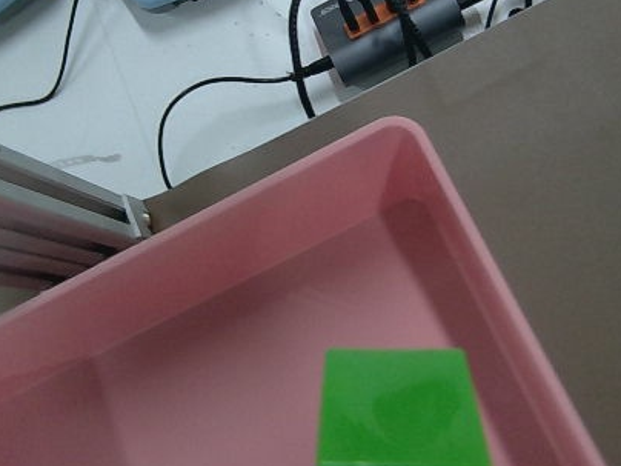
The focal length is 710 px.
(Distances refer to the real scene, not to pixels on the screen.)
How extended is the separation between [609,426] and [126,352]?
0.821 ft

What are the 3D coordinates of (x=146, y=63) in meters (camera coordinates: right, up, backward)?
(-0.128, 0.133, -0.553)

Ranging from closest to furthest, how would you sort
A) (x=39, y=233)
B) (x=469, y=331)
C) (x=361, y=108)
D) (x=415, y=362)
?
(x=415, y=362) < (x=39, y=233) < (x=469, y=331) < (x=361, y=108)

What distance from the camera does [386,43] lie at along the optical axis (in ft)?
1.550

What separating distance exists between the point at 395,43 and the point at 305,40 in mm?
81

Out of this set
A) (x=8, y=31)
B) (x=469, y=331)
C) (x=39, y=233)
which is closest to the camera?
(x=39, y=233)

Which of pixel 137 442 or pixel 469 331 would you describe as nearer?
pixel 469 331

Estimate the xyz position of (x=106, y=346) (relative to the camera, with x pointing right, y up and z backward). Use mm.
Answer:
(-111, -62, -400)

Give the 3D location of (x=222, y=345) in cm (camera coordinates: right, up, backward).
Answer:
(-4.7, -6.0, -38.8)

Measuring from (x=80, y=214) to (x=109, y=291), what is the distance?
4.0cm

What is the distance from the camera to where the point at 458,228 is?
29.2cm

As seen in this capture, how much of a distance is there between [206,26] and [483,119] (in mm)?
263

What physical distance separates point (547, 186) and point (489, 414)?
0.384 ft

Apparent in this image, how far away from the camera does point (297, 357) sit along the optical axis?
1.234 feet

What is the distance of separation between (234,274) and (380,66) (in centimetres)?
19.6

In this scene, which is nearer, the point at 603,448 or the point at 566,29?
the point at 603,448

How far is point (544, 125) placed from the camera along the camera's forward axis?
1.198ft

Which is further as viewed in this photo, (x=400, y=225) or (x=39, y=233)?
(x=400, y=225)

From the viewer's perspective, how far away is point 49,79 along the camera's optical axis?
0.573 m

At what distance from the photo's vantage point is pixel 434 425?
0.412 ft

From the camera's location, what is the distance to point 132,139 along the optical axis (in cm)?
54.6

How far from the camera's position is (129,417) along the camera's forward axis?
1.291ft

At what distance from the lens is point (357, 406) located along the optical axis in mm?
132
